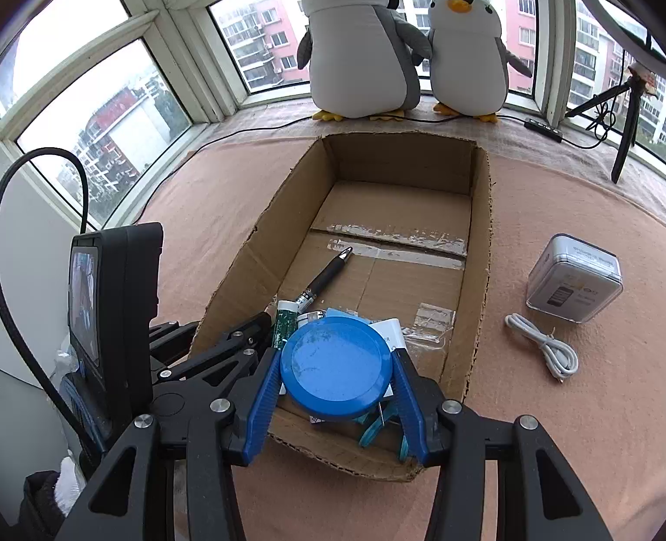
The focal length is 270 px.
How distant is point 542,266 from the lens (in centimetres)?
15.3

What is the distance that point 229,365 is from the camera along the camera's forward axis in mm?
139

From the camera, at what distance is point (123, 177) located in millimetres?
430

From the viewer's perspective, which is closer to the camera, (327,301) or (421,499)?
(421,499)

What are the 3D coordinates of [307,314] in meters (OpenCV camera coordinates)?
(-0.019, 0.033, 0.203)

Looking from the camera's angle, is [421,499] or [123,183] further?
[123,183]

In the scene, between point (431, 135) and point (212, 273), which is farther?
point (212, 273)

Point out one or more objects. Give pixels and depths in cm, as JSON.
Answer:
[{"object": "blue disc", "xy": [335, 364], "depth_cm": 10.7}]

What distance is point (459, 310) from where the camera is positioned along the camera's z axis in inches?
7.30

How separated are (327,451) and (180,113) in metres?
0.728

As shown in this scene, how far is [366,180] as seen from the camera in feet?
0.941

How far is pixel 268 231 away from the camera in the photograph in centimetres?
22.3

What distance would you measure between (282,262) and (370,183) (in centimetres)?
13.1

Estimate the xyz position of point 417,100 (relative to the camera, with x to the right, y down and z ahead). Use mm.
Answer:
(133, -272, 350)

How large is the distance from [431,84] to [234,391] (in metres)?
0.454

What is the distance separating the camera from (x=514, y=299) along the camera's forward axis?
0.187 meters

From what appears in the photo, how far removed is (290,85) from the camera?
511 millimetres

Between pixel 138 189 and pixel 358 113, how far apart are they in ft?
1.532
